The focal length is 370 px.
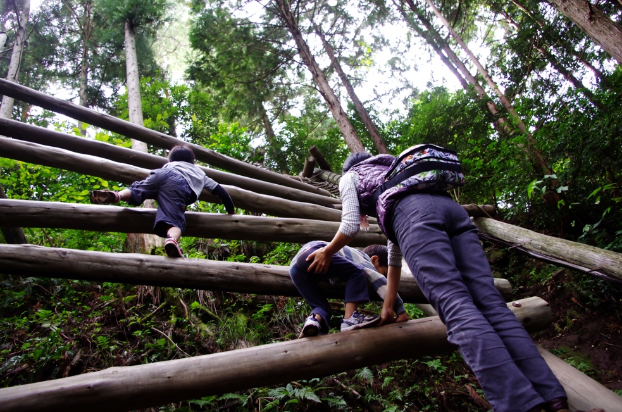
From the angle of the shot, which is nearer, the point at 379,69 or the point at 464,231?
the point at 464,231

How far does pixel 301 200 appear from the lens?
247 inches

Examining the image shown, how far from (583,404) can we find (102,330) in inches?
182

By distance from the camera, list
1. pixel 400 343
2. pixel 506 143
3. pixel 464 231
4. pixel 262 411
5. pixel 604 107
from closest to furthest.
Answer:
pixel 464 231 → pixel 400 343 → pixel 262 411 → pixel 604 107 → pixel 506 143

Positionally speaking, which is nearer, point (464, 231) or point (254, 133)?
point (464, 231)

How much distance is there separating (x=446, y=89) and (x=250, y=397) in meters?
10.5

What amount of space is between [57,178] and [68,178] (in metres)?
0.22

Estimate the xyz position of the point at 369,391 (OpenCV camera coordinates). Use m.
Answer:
(0.57, 1.80, 3.64)

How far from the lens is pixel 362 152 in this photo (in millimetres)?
2808

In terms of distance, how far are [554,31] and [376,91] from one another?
6.60 meters

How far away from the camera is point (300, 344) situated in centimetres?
243

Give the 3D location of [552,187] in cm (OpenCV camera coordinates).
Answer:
(371, -28, 571)

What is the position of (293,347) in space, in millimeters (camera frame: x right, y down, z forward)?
(-108, 908, 2403)

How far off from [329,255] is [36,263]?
229 centimetres

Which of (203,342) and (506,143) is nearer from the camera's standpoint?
(203,342)

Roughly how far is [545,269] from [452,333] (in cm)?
518

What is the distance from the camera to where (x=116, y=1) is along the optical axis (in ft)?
40.7

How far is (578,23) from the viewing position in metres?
5.46

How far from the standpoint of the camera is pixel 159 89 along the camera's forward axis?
43.0 ft

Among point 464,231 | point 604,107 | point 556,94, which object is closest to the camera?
point 464,231

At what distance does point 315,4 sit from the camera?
11.2 meters

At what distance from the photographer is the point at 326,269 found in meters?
2.63

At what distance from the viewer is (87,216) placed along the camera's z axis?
3.49 metres
